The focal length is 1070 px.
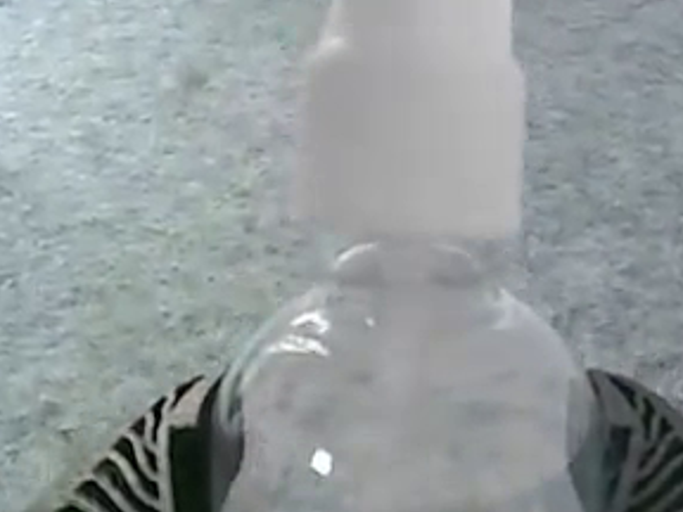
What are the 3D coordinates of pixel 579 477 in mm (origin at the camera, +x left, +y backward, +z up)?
(-25, -113, -23)

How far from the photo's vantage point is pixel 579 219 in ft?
1.26

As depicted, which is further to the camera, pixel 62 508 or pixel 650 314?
pixel 650 314

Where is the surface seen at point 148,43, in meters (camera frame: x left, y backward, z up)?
(0.088, -0.493, 0.097)

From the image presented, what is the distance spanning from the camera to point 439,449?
0.11 m

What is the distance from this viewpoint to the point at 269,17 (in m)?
0.51

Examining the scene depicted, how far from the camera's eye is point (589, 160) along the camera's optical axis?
41.3 cm

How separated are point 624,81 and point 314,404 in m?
0.37

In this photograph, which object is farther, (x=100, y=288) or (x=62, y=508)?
(x=100, y=288)

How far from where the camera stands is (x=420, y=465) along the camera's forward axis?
110mm

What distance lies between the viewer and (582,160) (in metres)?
0.41

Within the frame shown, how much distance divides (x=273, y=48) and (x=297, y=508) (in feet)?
1.28

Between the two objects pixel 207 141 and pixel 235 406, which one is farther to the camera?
pixel 207 141

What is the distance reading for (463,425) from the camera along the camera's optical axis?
110mm

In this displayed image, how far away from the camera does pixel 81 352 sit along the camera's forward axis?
12.56 inches

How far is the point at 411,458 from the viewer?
11.0 cm

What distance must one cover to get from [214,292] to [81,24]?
0.750 feet

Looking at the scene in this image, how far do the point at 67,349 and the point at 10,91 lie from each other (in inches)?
7.16

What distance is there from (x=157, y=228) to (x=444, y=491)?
271 millimetres

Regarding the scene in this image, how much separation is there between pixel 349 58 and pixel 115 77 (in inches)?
15.43

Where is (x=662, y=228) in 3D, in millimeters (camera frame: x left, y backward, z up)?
(-115, -375, 9)
